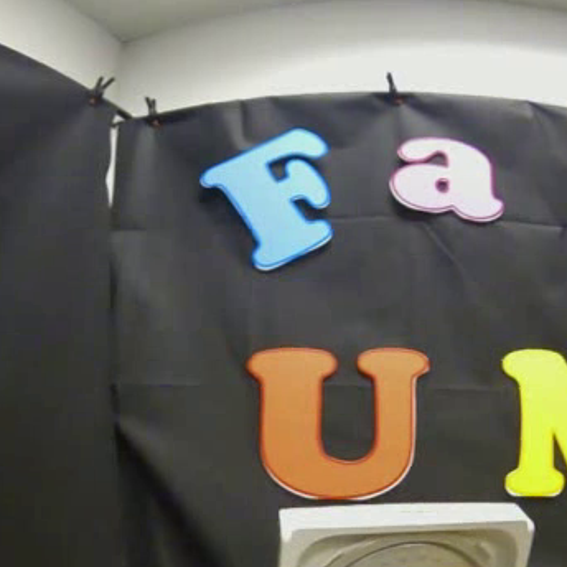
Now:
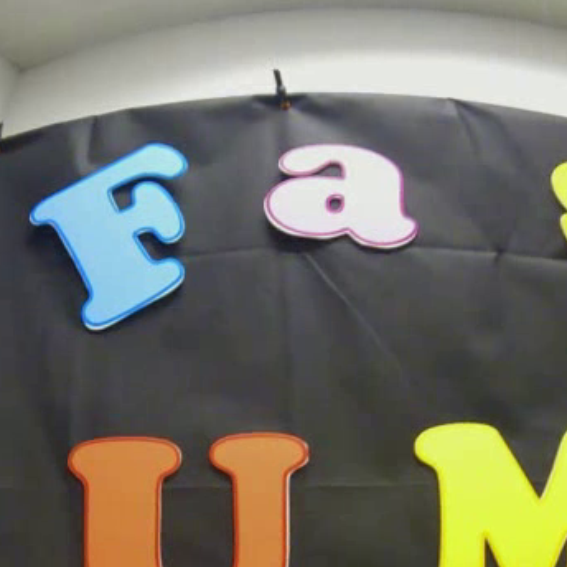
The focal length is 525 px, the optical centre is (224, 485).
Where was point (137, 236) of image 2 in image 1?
[293, 201]
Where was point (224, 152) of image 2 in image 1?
[354, 139]
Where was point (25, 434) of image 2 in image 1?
[211, 345]
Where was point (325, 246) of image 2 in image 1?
[436, 217]
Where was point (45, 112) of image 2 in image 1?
[182, 90]
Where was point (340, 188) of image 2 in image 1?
[445, 174]
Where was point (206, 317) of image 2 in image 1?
[349, 264]
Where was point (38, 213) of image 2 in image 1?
[208, 178]
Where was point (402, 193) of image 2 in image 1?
[492, 180]
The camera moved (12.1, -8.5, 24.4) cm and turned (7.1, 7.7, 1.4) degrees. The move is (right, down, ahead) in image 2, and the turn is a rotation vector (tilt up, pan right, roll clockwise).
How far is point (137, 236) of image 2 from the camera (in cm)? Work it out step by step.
In image 1: (293, 201)
Lens distortion: too large to triangulate
Depth ≈ 68.1 cm
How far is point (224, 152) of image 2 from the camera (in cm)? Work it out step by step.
In image 1: (354, 139)
Lens distortion: too large to triangulate
Depth ≈ 66.5 cm
